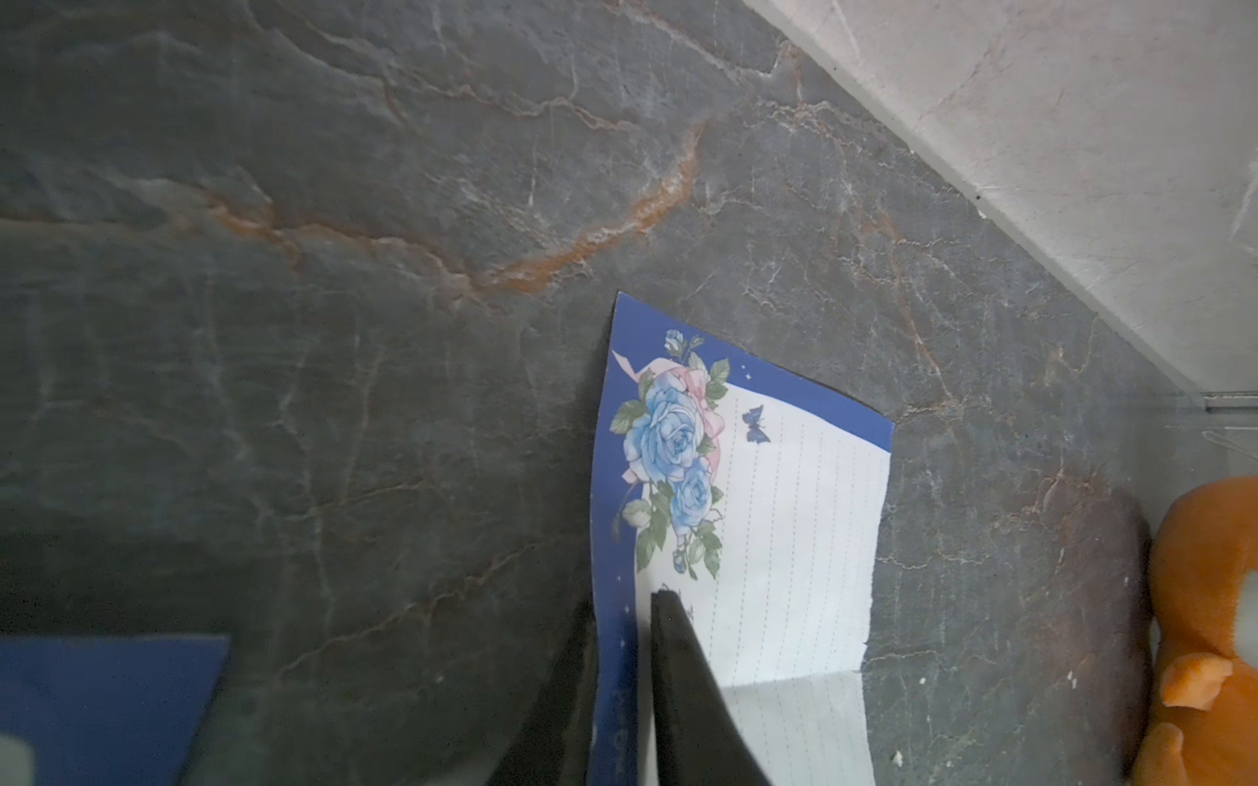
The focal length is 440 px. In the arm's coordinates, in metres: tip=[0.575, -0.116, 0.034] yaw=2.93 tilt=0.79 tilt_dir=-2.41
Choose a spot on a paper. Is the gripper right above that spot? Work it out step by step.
Paper: pixel (740, 462)
Where the gripper would land: (625, 622)
Gap right in the picture ≈ 0.039 m
Gap up in the picture ≈ 0.032 m
Picture right, in the arm's axes = (cos(yaw), sin(yaw)) = (cos(2.93), sin(2.93)) = (-0.978, 0.210)
Picture up, in the arm's axes = (-sin(yaw), cos(yaw)) = (-0.210, -0.978)
Move = gap right * picture right + gap up * picture up = 0.039 * (-0.978, 0.210) + 0.032 * (-0.210, -0.978) = (-0.045, -0.023) m
New position = tip + move = (0.575, -0.116) + (-0.045, -0.023) = (0.530, -0.139) m
Distance to move = sqrt((-0.045)^2 + (-0.023)^2) = 0.051 m
Lined up (within 0.02 m)? 0.051 >= 0.02, so no
